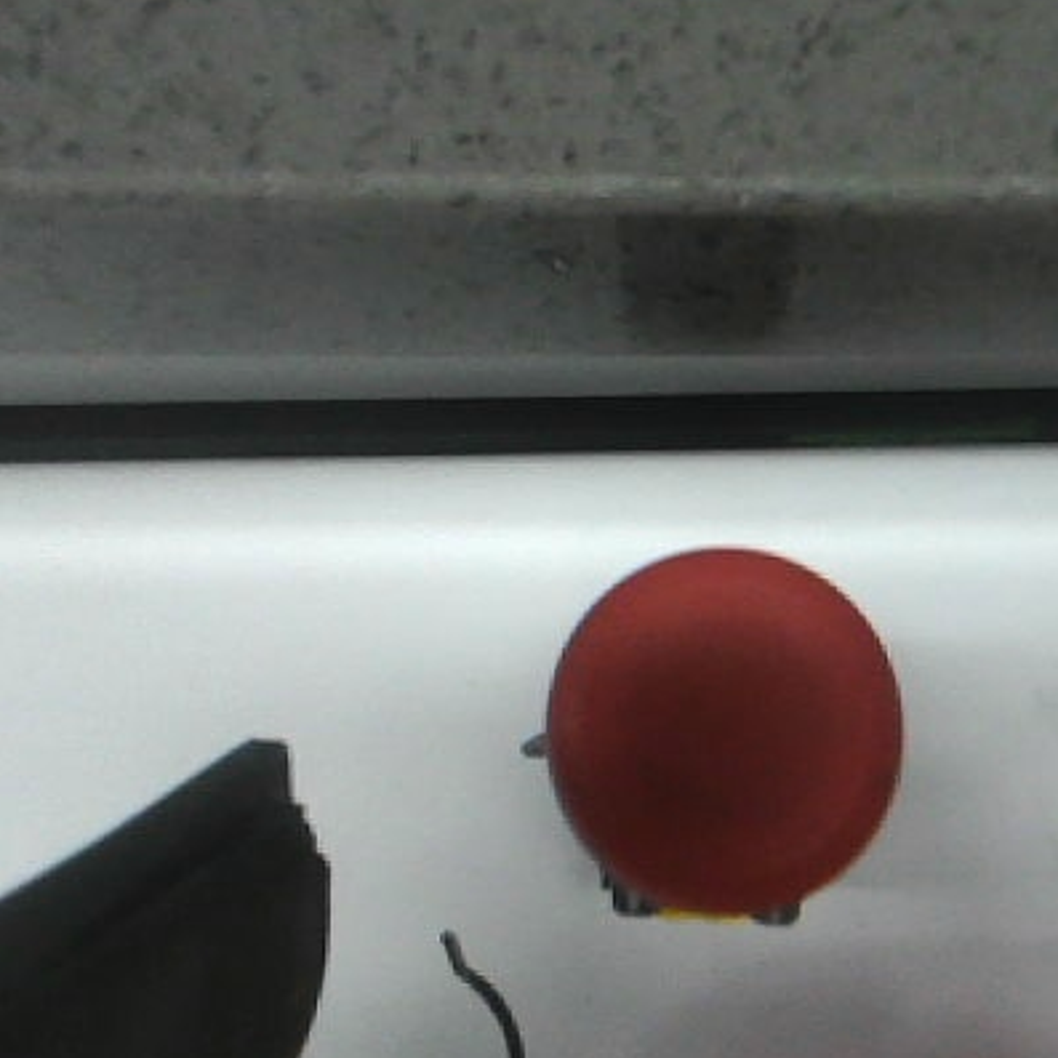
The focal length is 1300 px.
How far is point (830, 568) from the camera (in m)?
0.222
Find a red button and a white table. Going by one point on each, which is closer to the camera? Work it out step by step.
Red button: at (723, 734), depth: about 13.7 cm
White table: at (139, 608), depth: about 21.5 cm
Comparison: 13.7 < 21.5
Closer: red button
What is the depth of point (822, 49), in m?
0.139
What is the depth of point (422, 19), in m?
0.138
